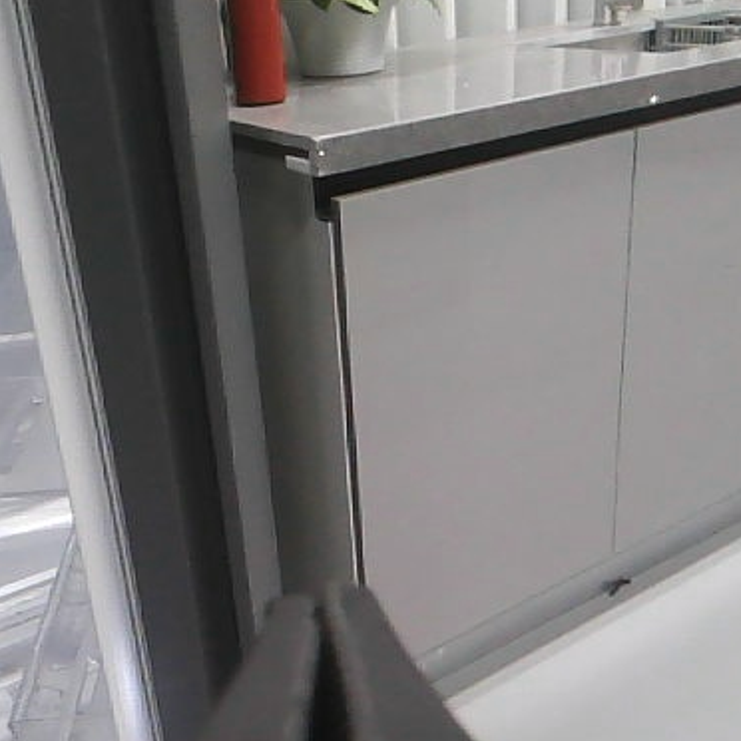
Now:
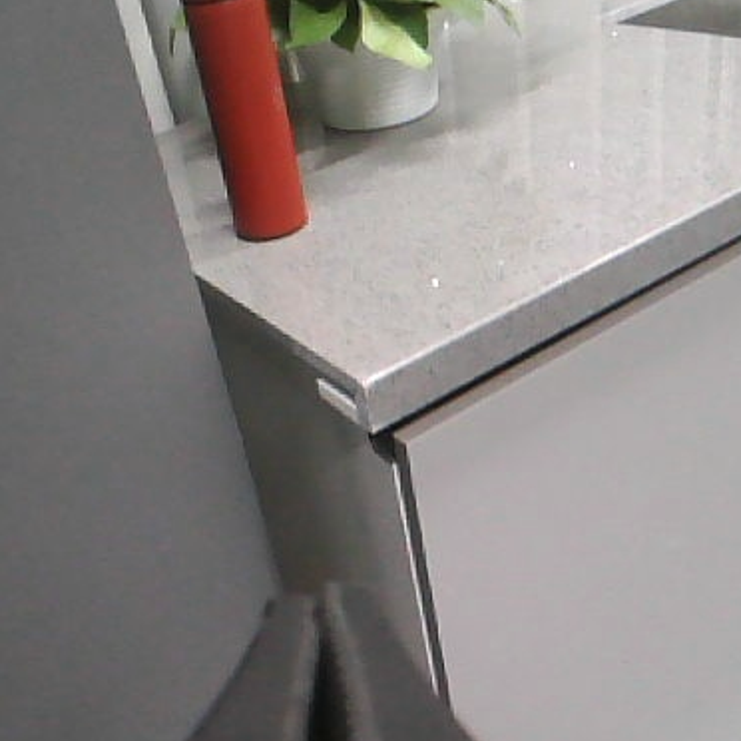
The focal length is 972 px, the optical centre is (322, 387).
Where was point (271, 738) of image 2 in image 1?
on the gripper
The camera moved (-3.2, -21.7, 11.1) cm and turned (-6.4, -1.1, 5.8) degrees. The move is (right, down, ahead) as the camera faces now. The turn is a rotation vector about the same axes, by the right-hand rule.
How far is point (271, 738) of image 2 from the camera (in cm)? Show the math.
Match in image 1: it moves with the camera, so can't triangulate
Estimated depth ≈ 8.1 cm
